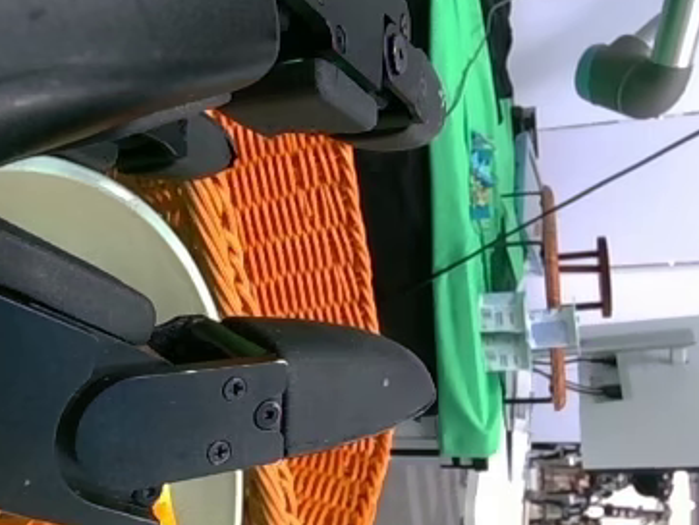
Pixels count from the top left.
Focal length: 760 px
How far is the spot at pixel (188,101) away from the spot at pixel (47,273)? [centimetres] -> Straight line: 3cm.
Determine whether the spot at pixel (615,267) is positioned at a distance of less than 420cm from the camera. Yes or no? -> yes
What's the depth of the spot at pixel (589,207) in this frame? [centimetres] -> The depth is 197cm.
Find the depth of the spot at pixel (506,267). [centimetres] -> 117cm, roughly.
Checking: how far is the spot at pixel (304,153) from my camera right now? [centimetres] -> Close to 42cm.
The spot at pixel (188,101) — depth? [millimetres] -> Looks like 83mm.
